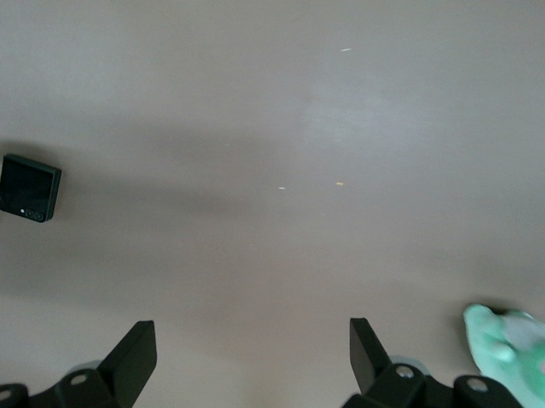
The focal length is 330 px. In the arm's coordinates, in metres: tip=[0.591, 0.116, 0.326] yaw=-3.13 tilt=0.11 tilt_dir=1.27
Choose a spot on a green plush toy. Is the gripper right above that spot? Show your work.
Green plush toy: at (507, 339)
Spot straight below the gripper: (271, 198)
Error right in the picture: about 0.310 m
Error up in the picture: about -0.177 m
Picture right, in the arm's axes = (cos(yaw), sin(yaw)) = (cos(-3.13), sin(-3.13)) = (-1.000, -0.012)
Picture up, in the arm's axes = (-sin(yaw), cos(yaw)) = (0.012, -1.000)
Move = error right * picture right + error up * picture up = 0.310 * (-1.000, -0.012) + (-0.177) * (0.012, -1.000) = (-0.312, 0.173) m
New position = tip + move = (0.591, 0.116) + (-0.312, 0.173) = (0.279, 0.289) m
Length of the move = sqrt((-0.312)^2 + 0.173^2) = 0.357 m
Lined up (within 0.02 m)? 0.357 >= 0.02, so no
